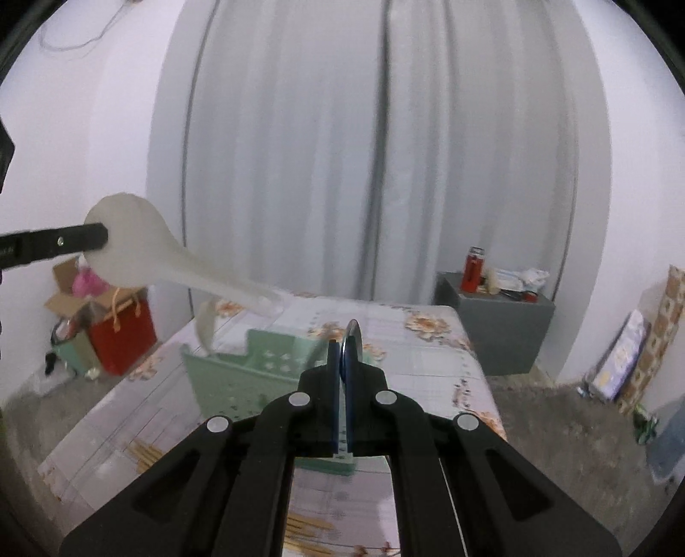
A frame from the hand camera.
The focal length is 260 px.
How far into the scene is the spot at pixel (314, 292), counting from the camera? Roughly is fine. Spell it out.
One hundred twenty-three centimetres.
Where along the depth axis is the spot at pixel (542, 143), counting from the camera? Roughly is fine. Spell it out.
Ninety-four centimetres.
Give me the depth of the spot at pixel (355, 197). Roughly is fine. Spell it out.
One hundred nine centimetres.
In three-dimensional space, how far apart are the spot at pixel (361, 265) and the spot at pixel (355, 197)? Roughly is fine. Spell it out.
Thirty-one centimetres.
